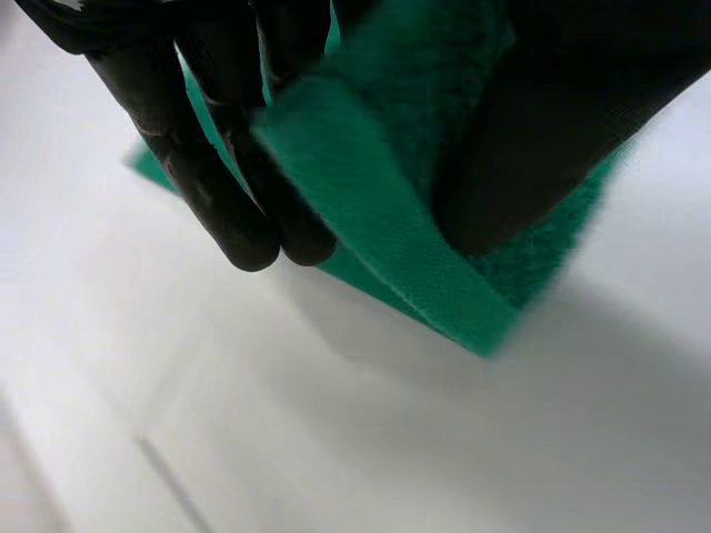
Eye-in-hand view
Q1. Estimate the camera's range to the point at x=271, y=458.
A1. 21.2 cm

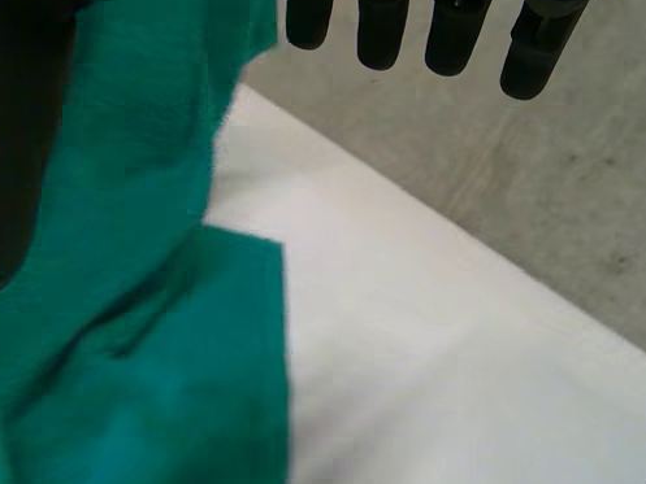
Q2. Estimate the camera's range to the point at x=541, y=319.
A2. 59.1 cm

